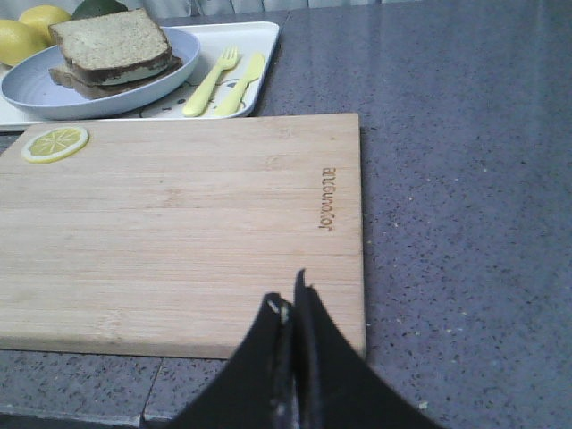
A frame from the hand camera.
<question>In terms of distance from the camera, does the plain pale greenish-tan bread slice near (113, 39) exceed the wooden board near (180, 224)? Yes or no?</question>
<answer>yes</answer>
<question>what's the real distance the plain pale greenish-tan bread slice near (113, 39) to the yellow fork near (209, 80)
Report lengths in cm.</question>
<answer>11.3 centimetres</answer>
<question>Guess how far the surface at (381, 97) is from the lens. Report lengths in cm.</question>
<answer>45.4 centimetres</answer>
